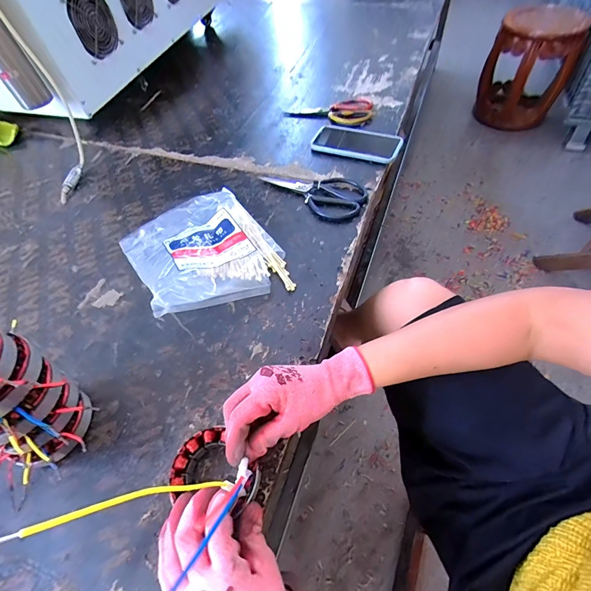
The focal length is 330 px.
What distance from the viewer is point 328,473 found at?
0.836m

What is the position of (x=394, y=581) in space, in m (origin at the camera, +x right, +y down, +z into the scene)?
(0.204, 0.591, 0.691)

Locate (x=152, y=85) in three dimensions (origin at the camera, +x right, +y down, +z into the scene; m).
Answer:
(-0.378, -0.558, 0.885)

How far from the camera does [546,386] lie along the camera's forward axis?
1.245ft

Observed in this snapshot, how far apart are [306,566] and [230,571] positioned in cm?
62.1

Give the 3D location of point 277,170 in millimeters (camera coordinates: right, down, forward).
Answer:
(-35, -238, 636)

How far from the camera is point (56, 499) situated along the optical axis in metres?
0.353

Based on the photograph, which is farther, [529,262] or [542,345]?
[529,262]

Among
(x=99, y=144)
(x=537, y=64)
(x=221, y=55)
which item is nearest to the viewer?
(x=99, y=144)

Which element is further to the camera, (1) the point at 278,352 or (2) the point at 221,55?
(2) the point at 221,55

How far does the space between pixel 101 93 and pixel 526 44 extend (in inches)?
55.06

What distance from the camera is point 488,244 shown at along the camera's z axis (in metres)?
1.164

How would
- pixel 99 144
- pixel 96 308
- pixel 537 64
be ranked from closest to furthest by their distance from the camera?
pixel 96 308 → pixel 99 144 → pixel 537 64

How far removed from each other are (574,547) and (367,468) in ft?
1.886

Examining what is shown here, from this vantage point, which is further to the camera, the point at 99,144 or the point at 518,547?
the point at 99,144

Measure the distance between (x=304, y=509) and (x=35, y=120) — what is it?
1.130m

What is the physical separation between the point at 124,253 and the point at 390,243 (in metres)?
0.930

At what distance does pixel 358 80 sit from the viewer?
818mm

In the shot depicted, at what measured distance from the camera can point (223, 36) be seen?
3.679 ft

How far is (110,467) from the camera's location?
0.365 metres

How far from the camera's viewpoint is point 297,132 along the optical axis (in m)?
0.713

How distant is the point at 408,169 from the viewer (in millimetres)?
1396

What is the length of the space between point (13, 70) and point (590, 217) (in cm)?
161.2
